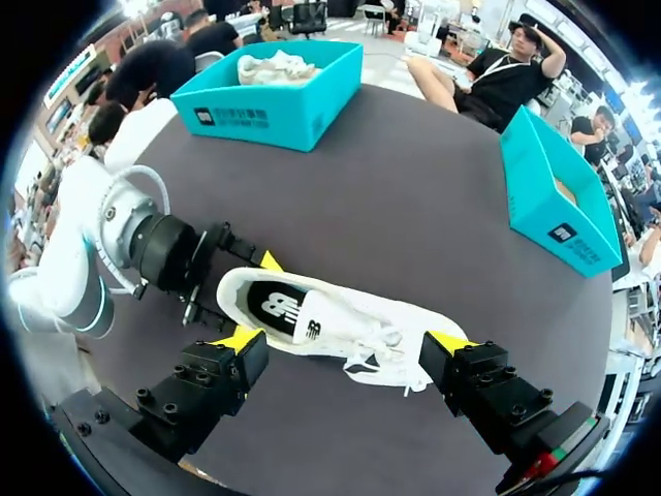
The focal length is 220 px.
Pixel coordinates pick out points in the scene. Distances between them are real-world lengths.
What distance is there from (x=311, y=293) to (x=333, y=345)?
1.95 inches

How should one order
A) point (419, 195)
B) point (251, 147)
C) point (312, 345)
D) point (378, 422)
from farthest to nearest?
point (251, 147) > point (419, 195) > point (378, 422) > point (312, 345)

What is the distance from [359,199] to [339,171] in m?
0.069

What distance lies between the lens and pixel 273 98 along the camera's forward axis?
264mm

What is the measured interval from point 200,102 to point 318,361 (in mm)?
518

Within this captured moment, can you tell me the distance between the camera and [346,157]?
367 millimetres

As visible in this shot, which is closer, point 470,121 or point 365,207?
point 365,207

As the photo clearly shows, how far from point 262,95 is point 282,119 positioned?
5.7cm

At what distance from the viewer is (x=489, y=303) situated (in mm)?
287

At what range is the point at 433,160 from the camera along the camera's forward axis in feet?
1.233

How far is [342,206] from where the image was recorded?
333 millimetres

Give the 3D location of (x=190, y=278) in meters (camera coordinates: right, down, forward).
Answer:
(-0.172, 0.027, 0.195)

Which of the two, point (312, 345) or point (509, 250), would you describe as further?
point (509, 250)

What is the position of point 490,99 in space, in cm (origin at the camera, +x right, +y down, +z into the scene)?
(73.2, -78.4, 70.6)

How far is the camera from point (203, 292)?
0.213 m

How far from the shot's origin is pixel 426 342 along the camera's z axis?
107mm

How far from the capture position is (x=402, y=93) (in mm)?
463

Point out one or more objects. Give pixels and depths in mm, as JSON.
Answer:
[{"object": "dark insole", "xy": [272, 302], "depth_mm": 242}]
